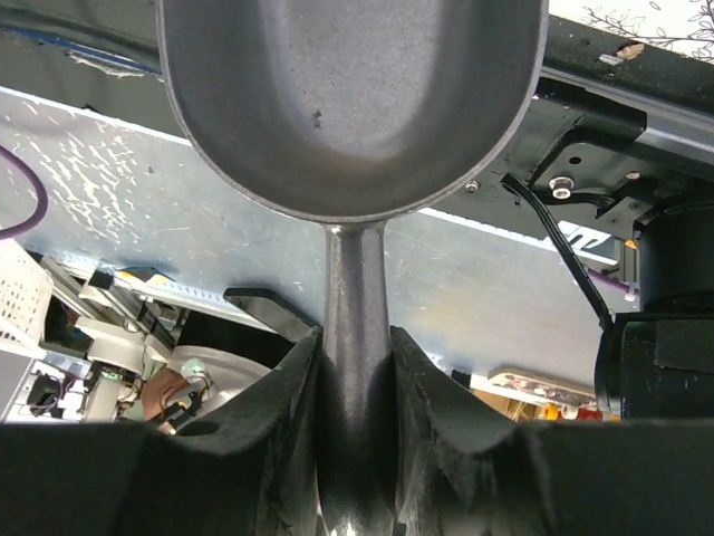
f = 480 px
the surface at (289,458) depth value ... 0.078 m
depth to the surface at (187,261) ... 0.568 m
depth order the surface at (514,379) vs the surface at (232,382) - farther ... The surface at (232,382)
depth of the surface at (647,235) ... 0.273 m
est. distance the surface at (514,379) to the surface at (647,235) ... 0.413 m
